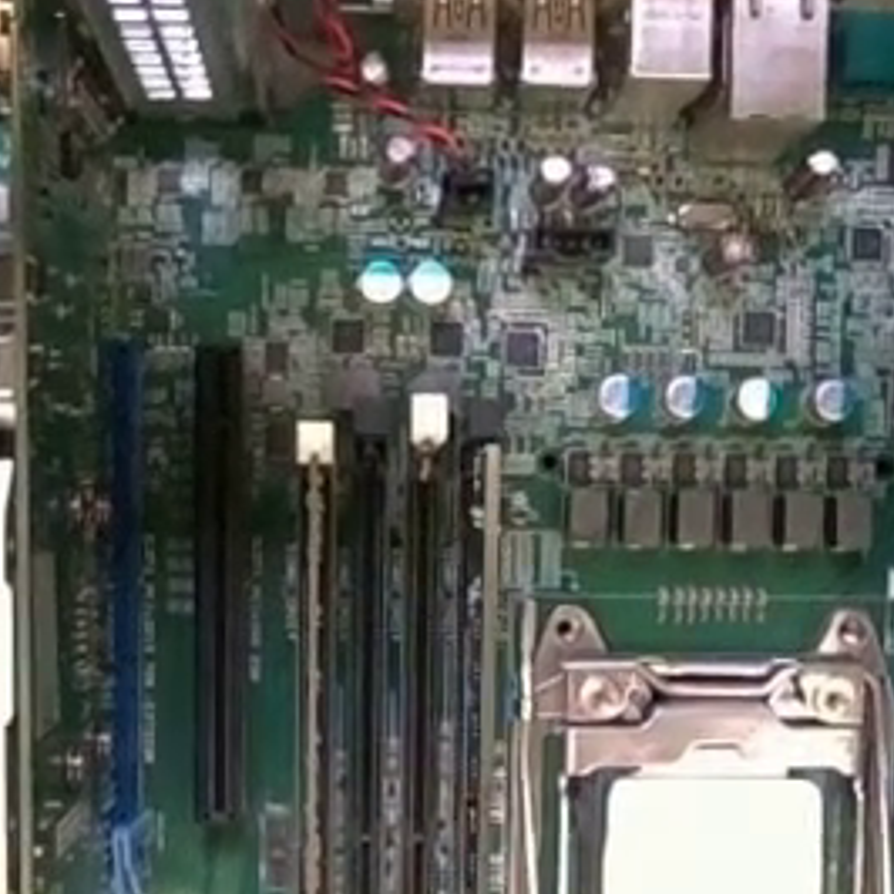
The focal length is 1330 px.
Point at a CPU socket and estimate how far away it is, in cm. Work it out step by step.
Pixel: (704, 855)
Opposite edges: (519, 860), (892, 860)
Span in the image = 892 − 519 = 373 px
True span ≈ 7.4 cm
Distance from the camera = focal length × true span / span in the image = 1330 × 7.4 / 373 = 26.4 cm
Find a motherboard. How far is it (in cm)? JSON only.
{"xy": [562, 552], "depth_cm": 25.7}
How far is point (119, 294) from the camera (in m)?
0.251
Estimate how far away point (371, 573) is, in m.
0.253
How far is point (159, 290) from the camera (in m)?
0.252
